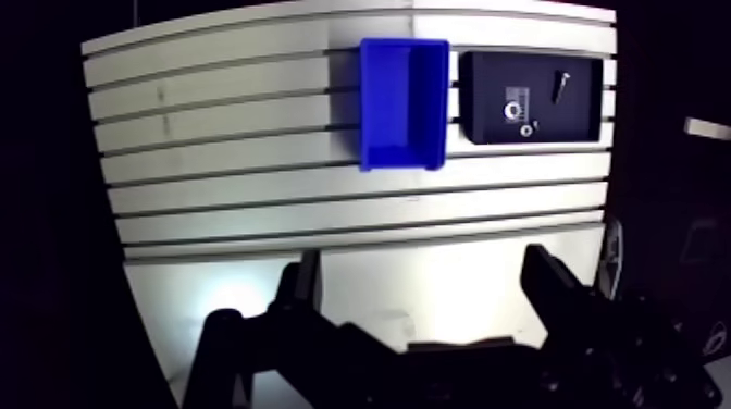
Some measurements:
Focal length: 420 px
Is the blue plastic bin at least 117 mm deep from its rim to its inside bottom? No.
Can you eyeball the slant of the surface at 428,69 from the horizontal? ~74°.
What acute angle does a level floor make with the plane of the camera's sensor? ~19°.
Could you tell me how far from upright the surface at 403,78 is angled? ~87°.
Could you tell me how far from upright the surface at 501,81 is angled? ~89°.
